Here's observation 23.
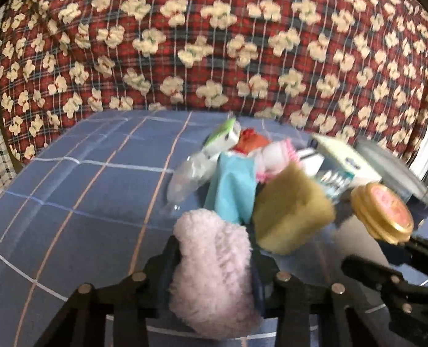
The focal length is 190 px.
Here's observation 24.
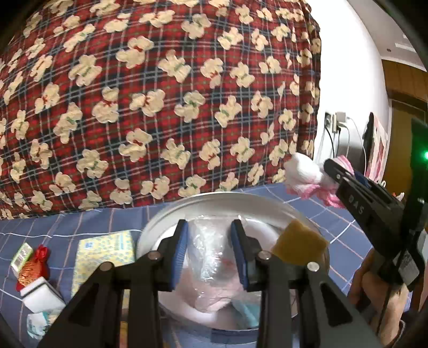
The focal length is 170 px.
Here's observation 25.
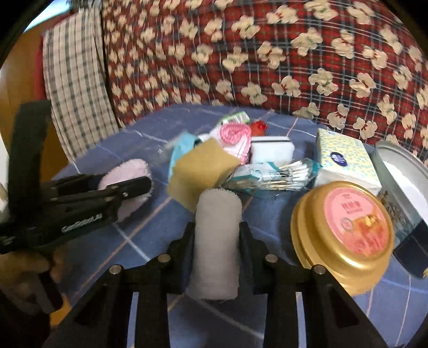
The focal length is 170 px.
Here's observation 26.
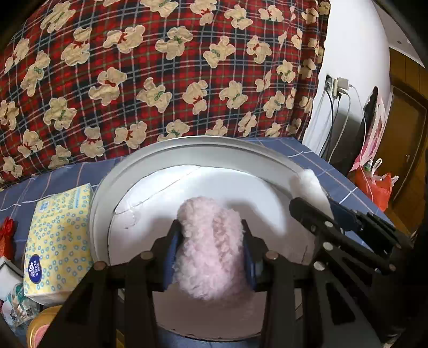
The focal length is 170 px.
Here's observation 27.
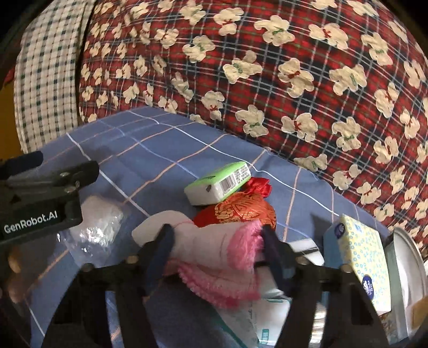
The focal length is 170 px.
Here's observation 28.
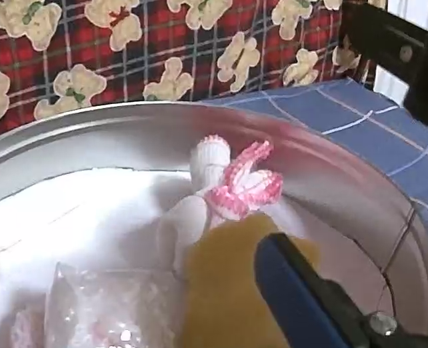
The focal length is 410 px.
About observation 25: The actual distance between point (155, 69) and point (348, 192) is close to 29.7 inches.
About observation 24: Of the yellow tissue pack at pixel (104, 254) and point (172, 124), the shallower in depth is the yellow tissue pack at pixel (104, 254).
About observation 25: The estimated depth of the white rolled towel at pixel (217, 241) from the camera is 3.9 inches.
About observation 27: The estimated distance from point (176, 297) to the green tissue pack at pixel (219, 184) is 4.4 inches.
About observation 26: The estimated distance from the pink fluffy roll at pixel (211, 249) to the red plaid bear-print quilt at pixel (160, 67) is 12.5 inches.
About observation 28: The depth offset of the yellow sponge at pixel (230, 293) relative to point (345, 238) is -4.7 inches.
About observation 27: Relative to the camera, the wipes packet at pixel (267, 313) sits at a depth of 3.2 inches.
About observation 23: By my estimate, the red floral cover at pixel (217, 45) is 13.8 inches from the camera.
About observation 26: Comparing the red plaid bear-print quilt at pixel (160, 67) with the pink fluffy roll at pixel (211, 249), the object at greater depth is the red plaid bear-print quilt.
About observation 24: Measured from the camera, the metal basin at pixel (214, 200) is 13.0 inches away.
